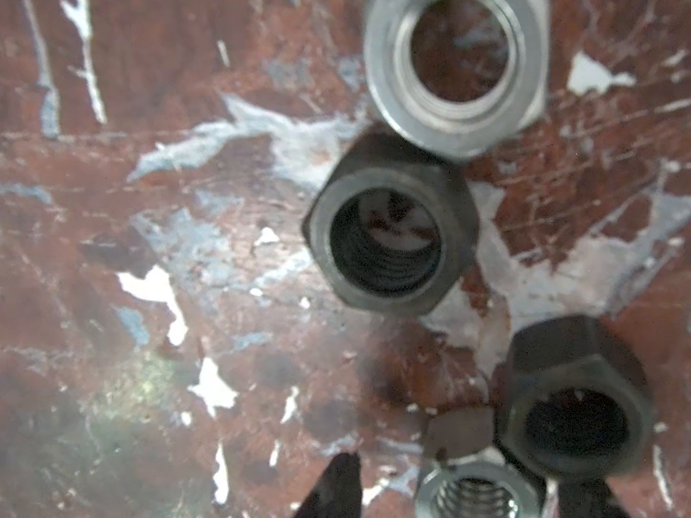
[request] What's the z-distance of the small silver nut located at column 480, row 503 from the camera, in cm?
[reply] 9.6 cm
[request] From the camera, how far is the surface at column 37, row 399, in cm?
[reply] 13.1 cm
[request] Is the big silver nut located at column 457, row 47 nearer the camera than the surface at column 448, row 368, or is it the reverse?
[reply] the big silver nut located at column 457, row 47
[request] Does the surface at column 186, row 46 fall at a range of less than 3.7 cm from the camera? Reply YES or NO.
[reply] NO
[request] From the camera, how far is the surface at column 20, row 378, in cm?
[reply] 12.9 cm
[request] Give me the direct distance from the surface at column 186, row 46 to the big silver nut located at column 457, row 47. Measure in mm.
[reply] 43 mm
